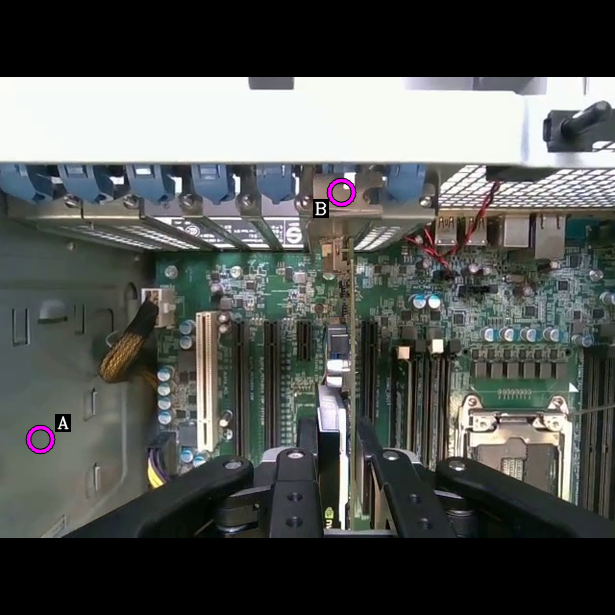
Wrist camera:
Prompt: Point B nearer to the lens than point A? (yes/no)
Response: yes

